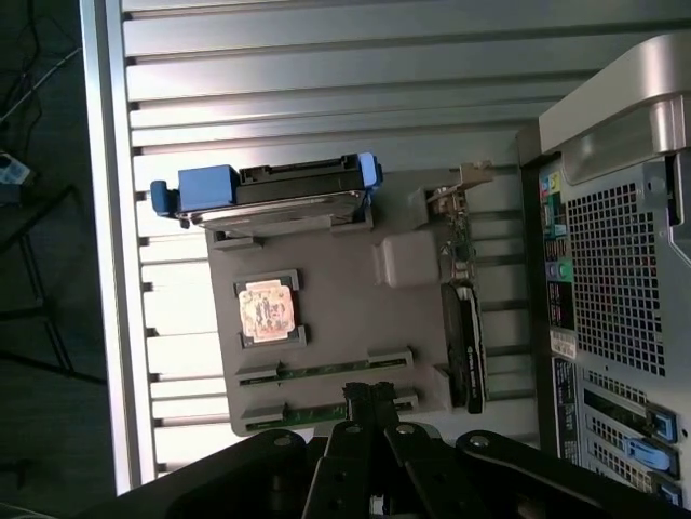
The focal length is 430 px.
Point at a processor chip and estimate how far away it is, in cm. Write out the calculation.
Location: (267, 316)
Endpoints: (263, 281), (270, 339)
Size in the image = √((270 - 263)² + (339 - 281)²) = 58 px
Actual size ≈ 4.8 cm
Distance = focal length · actual size / size in the image = 430 · 4.8 / 58 = 35.6 cm
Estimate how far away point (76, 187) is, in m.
1.173
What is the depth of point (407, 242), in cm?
22.8
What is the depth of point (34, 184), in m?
1.174
